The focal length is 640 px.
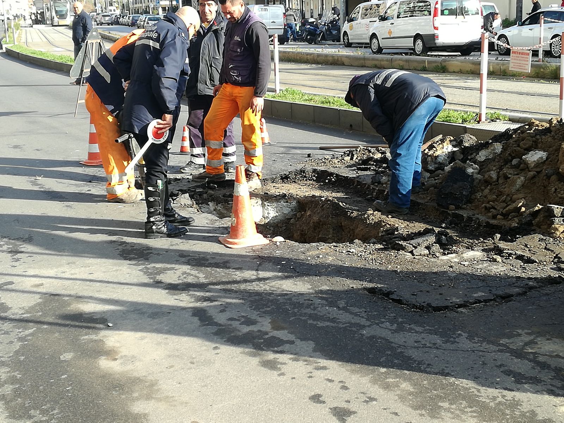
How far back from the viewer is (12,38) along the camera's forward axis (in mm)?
45000

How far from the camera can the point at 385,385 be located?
321 cm

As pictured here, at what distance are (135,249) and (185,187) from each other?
2094 mm

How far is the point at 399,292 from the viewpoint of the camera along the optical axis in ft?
14.1

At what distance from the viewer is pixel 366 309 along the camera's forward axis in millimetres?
4078

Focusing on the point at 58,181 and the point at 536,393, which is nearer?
the point at 536,393

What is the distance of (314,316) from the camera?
13.1ft

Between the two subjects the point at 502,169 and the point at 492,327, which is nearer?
the point at 492,327

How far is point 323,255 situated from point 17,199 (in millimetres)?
3845

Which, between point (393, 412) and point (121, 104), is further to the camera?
point (121, 104)

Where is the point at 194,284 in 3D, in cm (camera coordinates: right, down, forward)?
(-63, 52, 461)

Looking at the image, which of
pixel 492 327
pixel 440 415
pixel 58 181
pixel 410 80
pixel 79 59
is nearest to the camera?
pixel 440 415

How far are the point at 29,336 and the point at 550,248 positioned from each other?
376 cm

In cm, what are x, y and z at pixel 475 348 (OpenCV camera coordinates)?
(106, 75, 354)

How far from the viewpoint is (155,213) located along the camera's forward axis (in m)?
5.66

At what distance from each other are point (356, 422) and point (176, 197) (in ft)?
14.6

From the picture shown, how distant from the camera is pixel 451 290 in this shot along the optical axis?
169 inches

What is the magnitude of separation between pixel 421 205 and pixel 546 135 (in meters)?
1.48

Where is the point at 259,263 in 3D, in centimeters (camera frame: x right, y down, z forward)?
(-18, 41, 497)

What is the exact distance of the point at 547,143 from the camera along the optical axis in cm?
639

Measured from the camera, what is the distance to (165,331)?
3875 millimetres

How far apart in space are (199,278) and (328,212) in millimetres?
2108

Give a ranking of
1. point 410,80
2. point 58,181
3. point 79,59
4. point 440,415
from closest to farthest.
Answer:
point 440,415 < point 410,80 < point 58,181 < point 79,59
